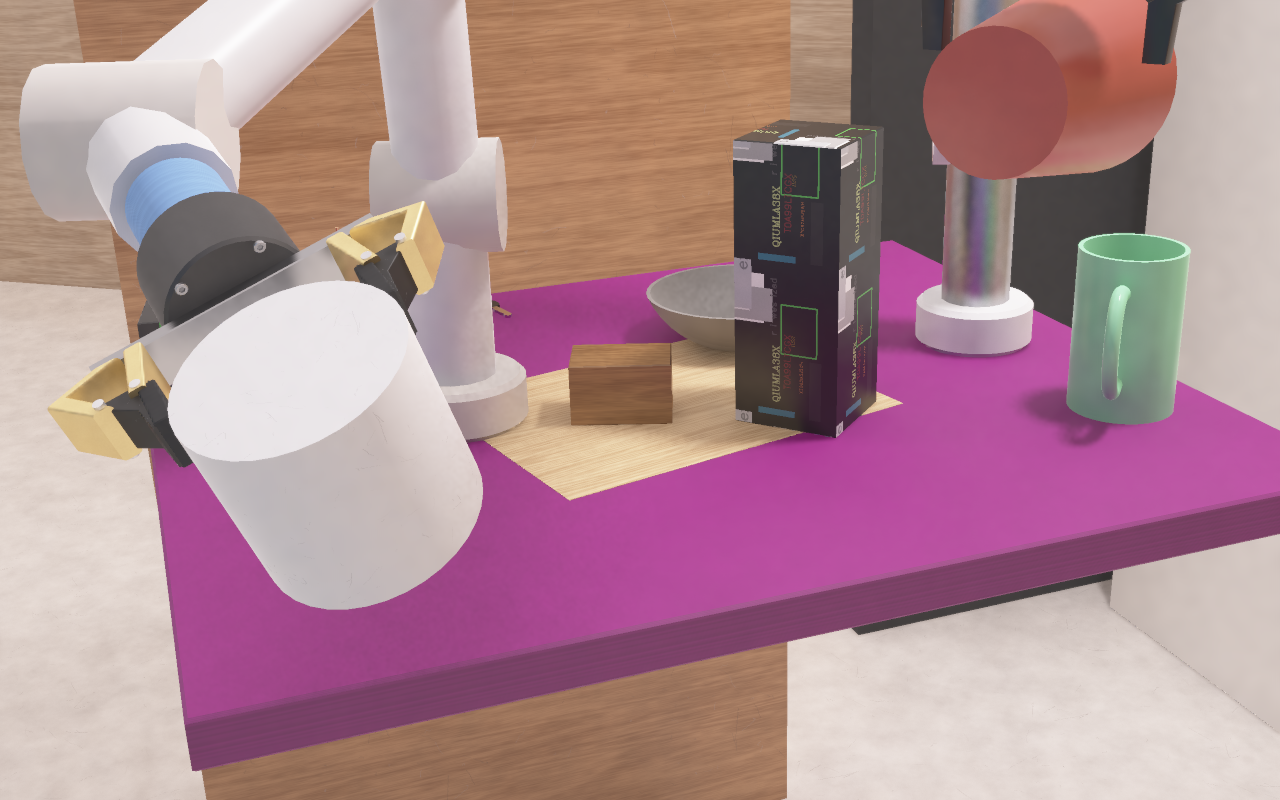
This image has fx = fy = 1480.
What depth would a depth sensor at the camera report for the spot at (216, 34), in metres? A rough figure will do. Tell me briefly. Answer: The depth of the spot at (216, 34) is 0.73 m.
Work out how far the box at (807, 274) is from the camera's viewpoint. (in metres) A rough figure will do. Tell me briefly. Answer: The box at (807, 274) has a depth from the camera of 0.95 m.
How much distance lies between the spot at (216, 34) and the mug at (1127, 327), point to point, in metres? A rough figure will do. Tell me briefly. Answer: From the spot at (216, 34) to the mug at (1127, 327) it is 0.59 m.
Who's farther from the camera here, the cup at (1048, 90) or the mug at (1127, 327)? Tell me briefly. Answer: For the cup at (1048, 90) versus the mug at (1127, 327), the deeper object is the mug.
